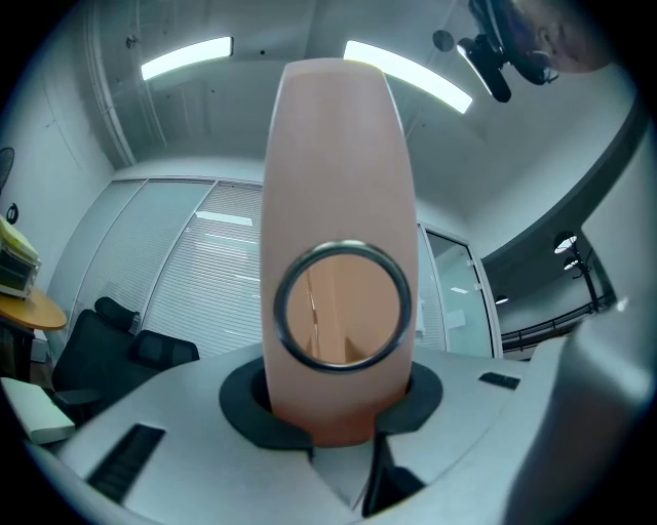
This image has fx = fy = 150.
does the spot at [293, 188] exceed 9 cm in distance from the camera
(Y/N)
N
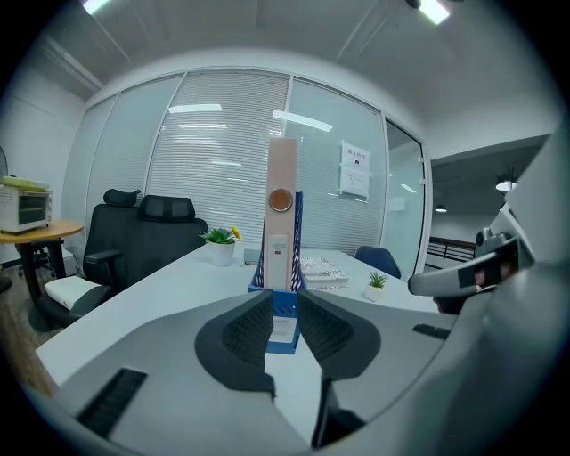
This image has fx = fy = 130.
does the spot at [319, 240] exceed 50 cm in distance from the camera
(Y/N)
Y
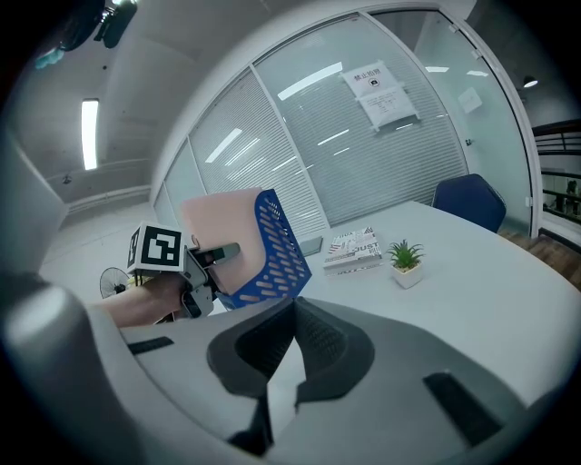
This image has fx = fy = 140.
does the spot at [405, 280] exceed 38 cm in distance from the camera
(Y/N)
N
